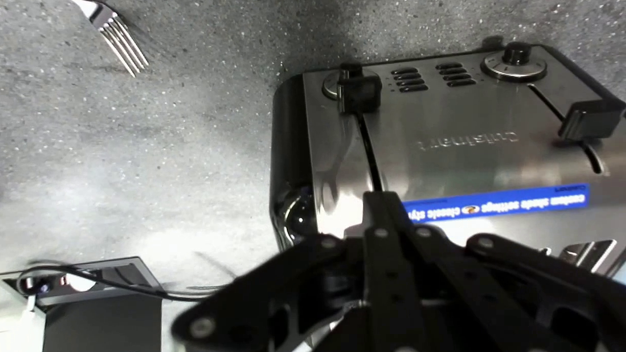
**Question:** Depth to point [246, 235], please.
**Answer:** Depth: 0.517 meters.

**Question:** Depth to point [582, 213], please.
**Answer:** Depth: 0.250 meters.

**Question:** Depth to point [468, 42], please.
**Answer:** Depth: 0.357 meters.

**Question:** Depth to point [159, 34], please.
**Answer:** Depth: 0.322 meters.

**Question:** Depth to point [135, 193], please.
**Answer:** Depth: 0.449 meters.

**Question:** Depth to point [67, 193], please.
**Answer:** Depth: 0.444 meters.

